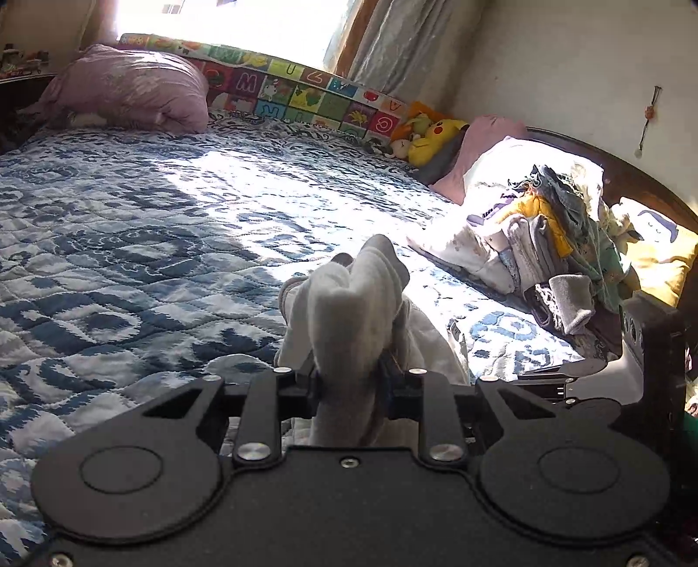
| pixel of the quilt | (131,244) |
